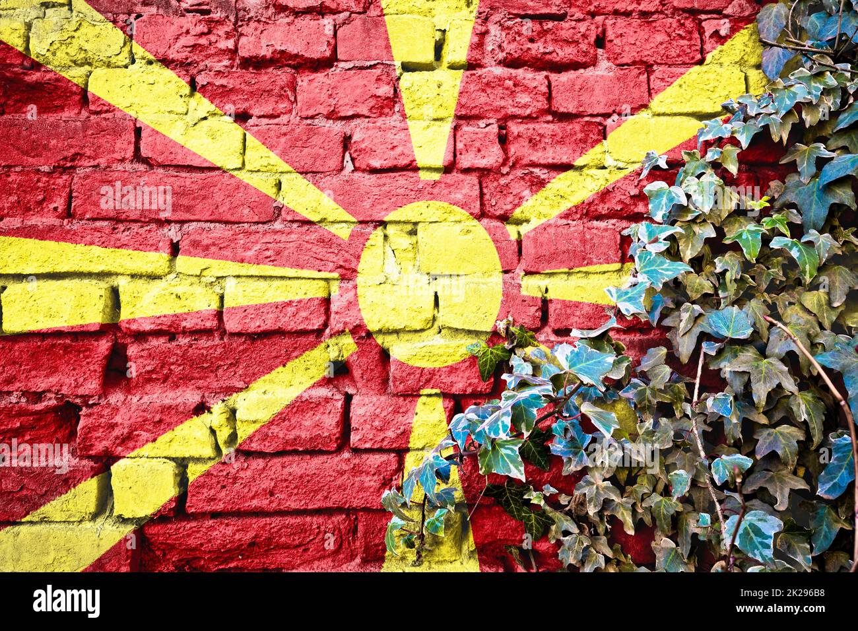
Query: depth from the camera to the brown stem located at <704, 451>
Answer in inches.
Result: 25.7
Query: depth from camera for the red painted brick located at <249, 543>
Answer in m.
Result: 0.667
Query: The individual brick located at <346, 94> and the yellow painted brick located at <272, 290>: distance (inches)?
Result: 10.2
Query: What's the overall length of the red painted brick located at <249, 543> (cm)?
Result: 24.6
